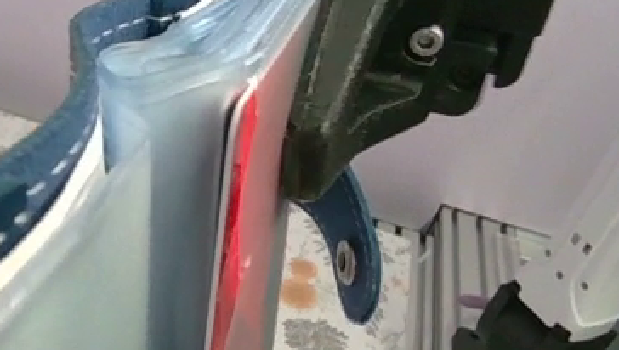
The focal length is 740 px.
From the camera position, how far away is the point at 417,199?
3.063 ft

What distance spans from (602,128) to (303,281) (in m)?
0.37

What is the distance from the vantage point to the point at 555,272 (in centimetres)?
56.2

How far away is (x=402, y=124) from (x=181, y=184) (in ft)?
0.28

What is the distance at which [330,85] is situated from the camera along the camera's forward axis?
114mm

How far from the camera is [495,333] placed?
1.977ft

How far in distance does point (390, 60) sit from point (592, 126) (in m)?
0.75

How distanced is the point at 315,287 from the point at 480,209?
27.8 centimetres

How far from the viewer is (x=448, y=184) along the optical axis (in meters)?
0.92

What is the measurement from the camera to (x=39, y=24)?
2.841 ft

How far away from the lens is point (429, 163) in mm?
908

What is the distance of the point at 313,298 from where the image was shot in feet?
2.43

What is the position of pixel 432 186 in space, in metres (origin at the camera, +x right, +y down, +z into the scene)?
(0.143, 0.014, 0.924)

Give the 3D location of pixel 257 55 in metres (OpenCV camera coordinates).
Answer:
(-0.007, -0.015, 0.090)

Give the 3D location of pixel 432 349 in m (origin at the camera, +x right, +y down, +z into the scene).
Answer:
(0.115, 0.168, 0.733)

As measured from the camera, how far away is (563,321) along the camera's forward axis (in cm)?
55.8
